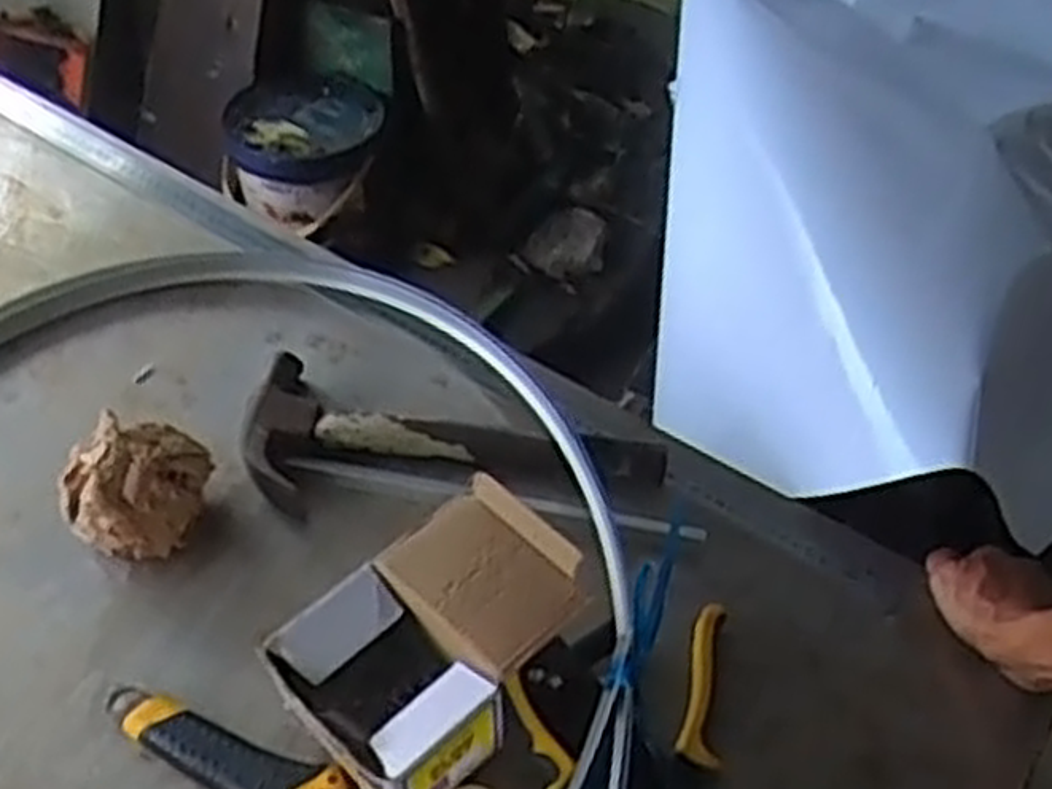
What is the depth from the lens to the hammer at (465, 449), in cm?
82.6
